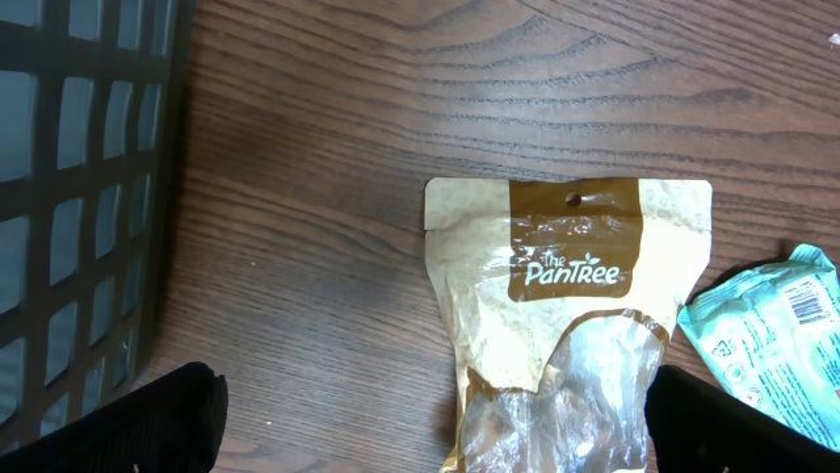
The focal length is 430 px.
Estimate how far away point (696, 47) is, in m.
0.21
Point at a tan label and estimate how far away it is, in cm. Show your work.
Pixel: (575, 218)
Opposite edges: (573, 182), (576, 295)
Apparent size = √((576 - 573)² + (295 - 182)²) = 113 px
Real size ≈ 5.9 cm
Distance = focal length × real size / apparent size = 430 × 5.9 / 113 = 22.5 cm
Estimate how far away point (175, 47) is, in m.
0.19
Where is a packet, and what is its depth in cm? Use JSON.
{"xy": [567, 262], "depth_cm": 21.8}
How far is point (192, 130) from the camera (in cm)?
21.6
